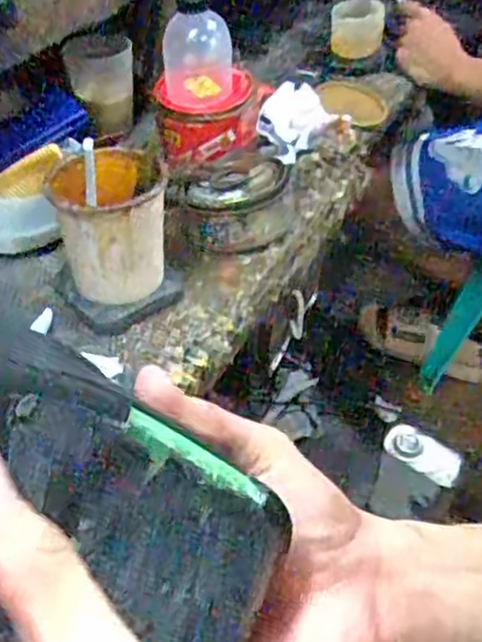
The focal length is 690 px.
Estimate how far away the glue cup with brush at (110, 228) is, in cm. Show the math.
Edge pixels: (108, 146), (108, 305)
Real size parallel to the image plane ≈ 12.4 cm
Apparent size = 305 - 146 = 159 px
Distance from the camera = focal length · real size / apparent size = 690 · 12.4 / 159 = 53.8 cm
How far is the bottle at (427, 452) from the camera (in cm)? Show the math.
Edge pixels: (387, 432), (458, 476)
Real size parallel to the image plane ≈ 11.9 cm
Apparent size = √((458 - 387)² + (476 - 432)²) = 84 px
Distance from the camera = focal length · real size / apparent size = 690 · 11.9 / 84 = 97.8 cm
